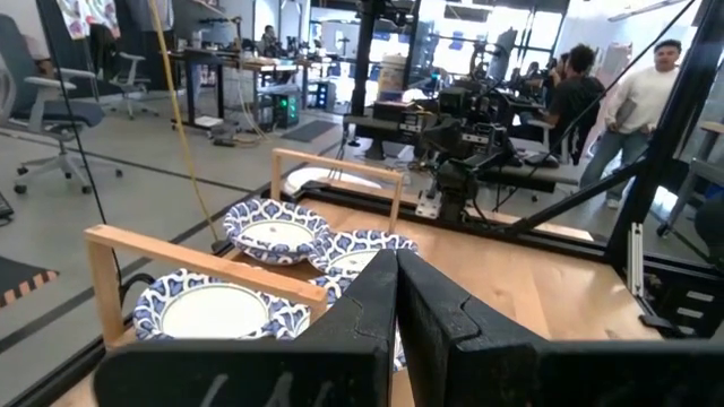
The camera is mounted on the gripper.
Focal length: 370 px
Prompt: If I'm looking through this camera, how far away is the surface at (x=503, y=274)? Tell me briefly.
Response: I'd estimate 0.70 m.

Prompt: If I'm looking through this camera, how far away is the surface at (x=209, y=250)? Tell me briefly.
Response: I'd estimate 2.12 m.

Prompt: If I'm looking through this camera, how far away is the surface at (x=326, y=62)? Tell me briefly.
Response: I'd estimate 5.13 m.

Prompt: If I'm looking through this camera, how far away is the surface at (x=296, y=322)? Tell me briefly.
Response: I'd estimate 0.44 m.

